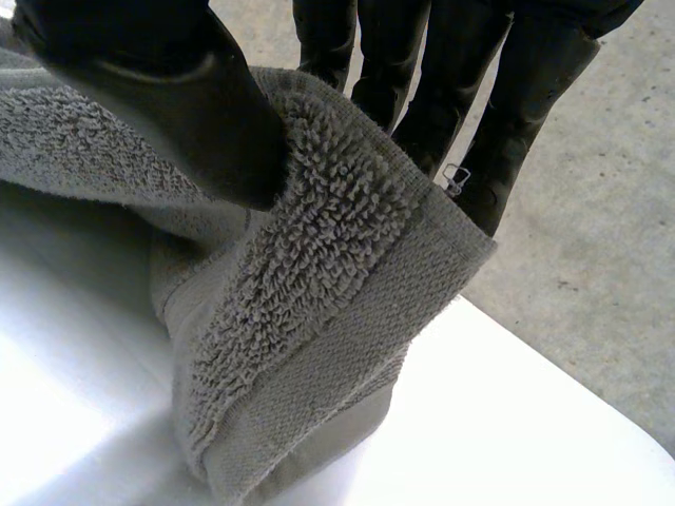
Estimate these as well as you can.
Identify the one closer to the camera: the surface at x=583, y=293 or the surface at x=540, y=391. The surface at x=540, y=391
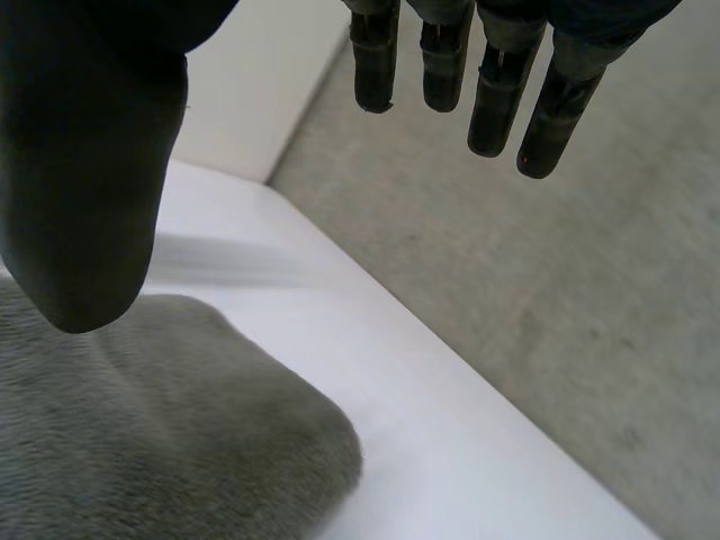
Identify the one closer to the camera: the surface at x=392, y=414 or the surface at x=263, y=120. The surface at x=392, y=414
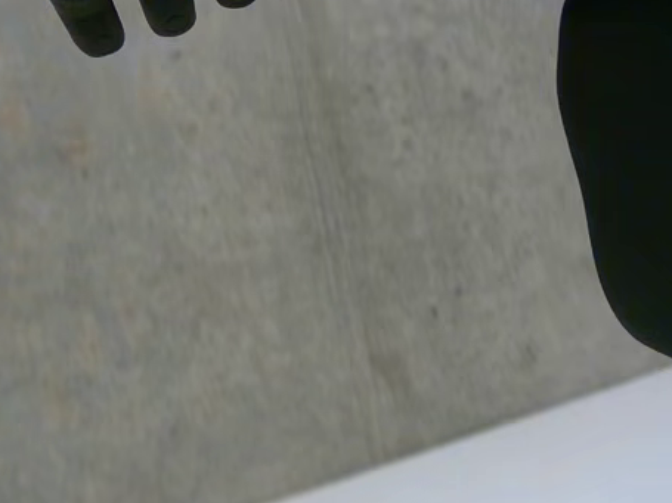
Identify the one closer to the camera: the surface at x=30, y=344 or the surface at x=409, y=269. The surface at x=30, y=344
